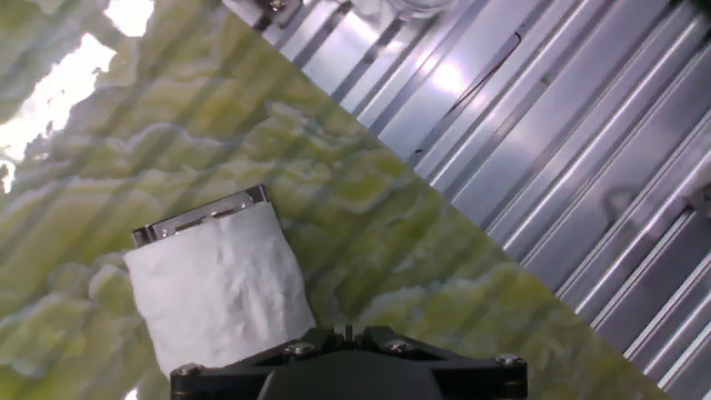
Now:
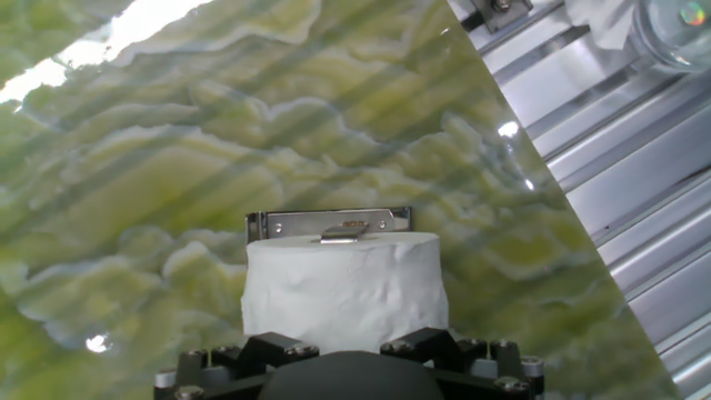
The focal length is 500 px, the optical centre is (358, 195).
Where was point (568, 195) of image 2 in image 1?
[379, 136]
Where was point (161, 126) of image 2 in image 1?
[47, 184]
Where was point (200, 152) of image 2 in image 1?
[84, 194]
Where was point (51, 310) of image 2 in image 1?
[13, 353]
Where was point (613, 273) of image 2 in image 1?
[432, 184]
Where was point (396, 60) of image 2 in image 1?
[213, 73]
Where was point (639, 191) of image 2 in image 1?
[432, 115]
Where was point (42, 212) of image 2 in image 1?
out of view
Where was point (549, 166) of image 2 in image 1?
[358, 118]
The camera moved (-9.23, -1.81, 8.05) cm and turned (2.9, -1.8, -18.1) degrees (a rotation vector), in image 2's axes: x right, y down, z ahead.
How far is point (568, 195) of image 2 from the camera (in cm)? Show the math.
Match in image 1: (379, 136)
Lens distortion: small
Without the rotation = (379, 136) rotated by (-2.9, 1.8, 18.1) degrees = (408, 173)
Parallax in x = 408 - 568 = -160 px
Pixels from centre = 408 - 358 = 50 px
Depth = (focal length * move right - pixels from centre * move ahead) / parallax = (500 * (-9.23) - 50 * 8.05) / (-160) = (-4615 - 402.5) / (-160) = -5017.5 / (-160) = 31.4 cm
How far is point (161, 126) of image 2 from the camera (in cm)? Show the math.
Match in image 1: (47, 184)
Lens distortion: small
Without the rotation = (47, 184) rotated by (-2.9, 1.8, 18.1) degrees = (84, 117)
Parallax in x = 84 - 161 = -77 px
Pixels from centre = 84 - 358 = -274 px
Depth = (focal length * move right - pixels from centre * move ahead) / parallax = (500 * (-9.23) - (-274) * 8.05) / (-77) = (-4615 - (-2205.7)) / (-77) = -2409.3 / (-77) = 31.3 cm
